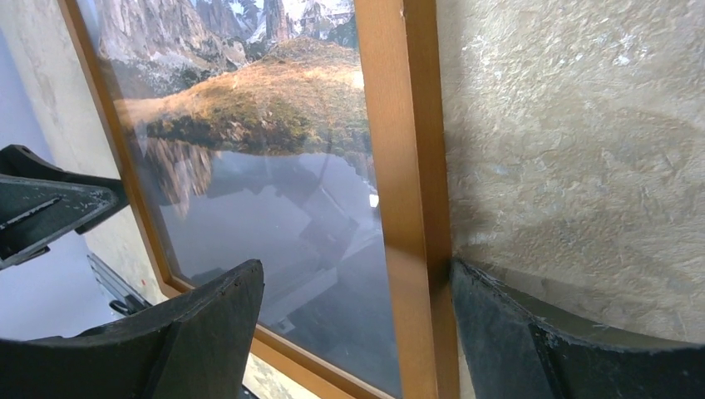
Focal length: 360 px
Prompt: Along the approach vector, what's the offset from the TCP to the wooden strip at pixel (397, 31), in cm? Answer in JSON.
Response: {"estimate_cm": 4.1}

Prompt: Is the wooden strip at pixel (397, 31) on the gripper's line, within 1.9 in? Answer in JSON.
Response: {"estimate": false}

